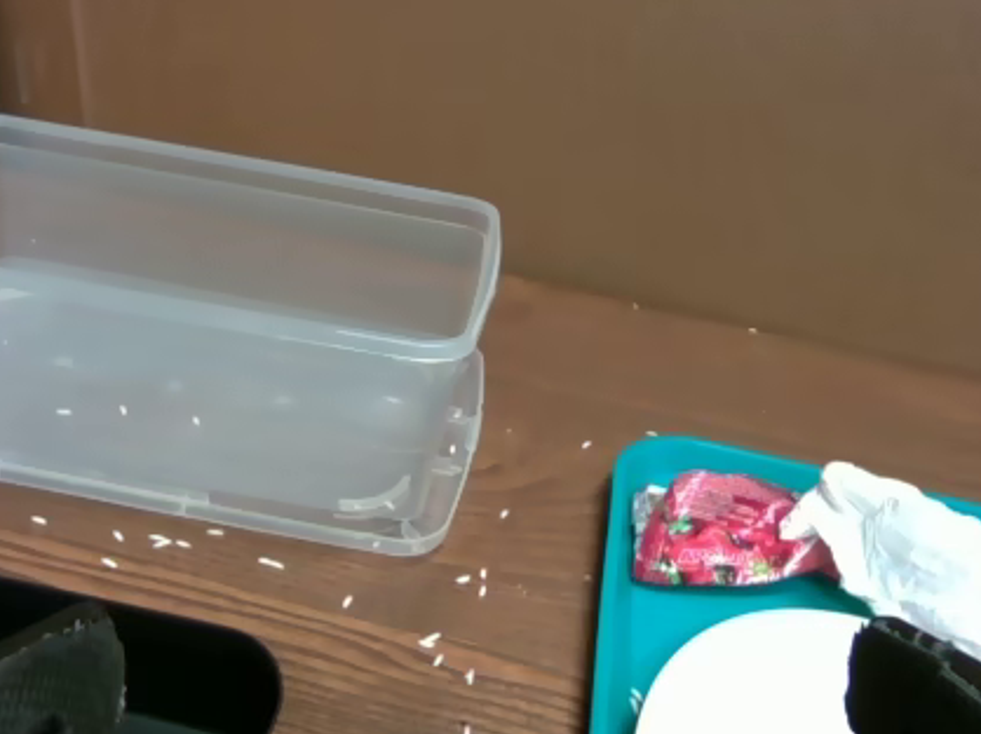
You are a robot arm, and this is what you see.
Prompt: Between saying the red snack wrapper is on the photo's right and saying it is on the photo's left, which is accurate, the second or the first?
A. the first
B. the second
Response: A. the first

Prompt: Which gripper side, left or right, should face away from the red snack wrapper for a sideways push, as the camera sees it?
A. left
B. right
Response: A. left

